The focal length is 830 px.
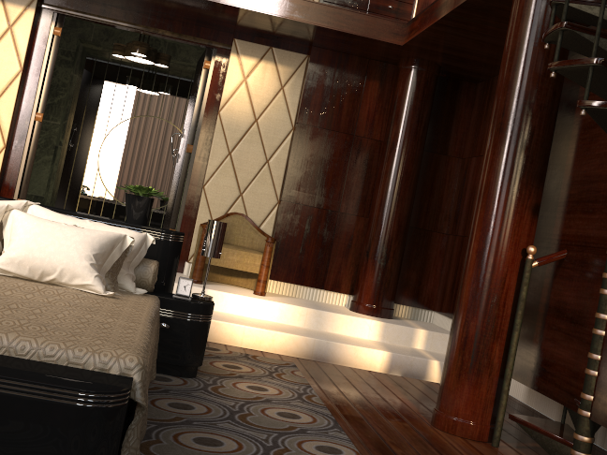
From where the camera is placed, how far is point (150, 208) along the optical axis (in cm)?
420

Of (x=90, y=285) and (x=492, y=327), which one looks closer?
(x=90, y=285)

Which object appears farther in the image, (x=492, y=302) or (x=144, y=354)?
(x=492, y=302)

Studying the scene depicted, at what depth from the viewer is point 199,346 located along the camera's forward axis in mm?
3957

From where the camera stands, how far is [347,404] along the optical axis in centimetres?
414

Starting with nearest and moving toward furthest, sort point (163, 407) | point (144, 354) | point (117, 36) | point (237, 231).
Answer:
point (144, 354) < point (163, 407) < point (237, 231) < point (117, 36)

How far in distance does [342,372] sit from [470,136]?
2361mm

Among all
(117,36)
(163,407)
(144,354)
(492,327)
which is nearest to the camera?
(144,354)

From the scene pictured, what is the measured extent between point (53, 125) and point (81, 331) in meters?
5.66

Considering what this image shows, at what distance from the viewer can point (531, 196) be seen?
3.95 metres

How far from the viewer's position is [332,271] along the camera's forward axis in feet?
21.1

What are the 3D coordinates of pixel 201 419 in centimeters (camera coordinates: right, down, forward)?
(-39, 74, 324)

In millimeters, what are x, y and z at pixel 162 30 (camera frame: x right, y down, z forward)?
(-1097, -1535, 6379)

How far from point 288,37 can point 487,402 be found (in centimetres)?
337

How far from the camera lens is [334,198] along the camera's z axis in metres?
6.41

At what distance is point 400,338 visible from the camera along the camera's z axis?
19.2 feet

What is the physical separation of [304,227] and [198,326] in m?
2.56

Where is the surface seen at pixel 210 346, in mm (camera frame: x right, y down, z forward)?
(-561, 716, 5023)

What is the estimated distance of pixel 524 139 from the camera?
3.93m

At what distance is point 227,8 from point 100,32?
248 centimetres

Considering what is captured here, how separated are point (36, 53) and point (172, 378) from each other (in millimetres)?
3451

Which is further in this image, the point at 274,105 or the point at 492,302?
the point at 274,105

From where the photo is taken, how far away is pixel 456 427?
3935 millimetres
